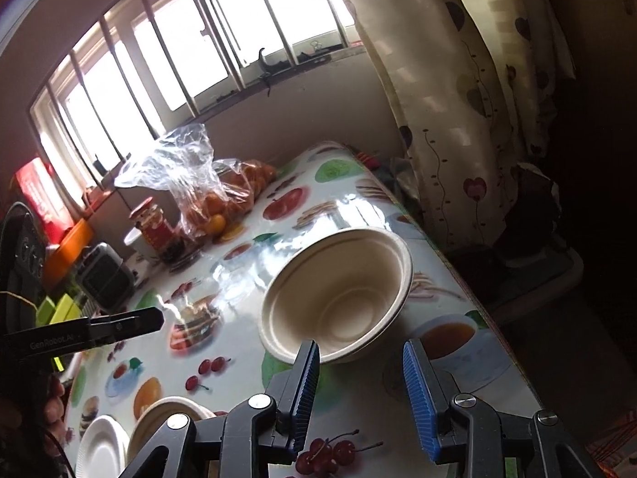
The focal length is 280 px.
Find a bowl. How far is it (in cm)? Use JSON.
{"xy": [340, 293], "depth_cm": 26.1}
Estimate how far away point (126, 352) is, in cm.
33.2
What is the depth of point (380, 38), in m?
0.34
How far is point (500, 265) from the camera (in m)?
0.61
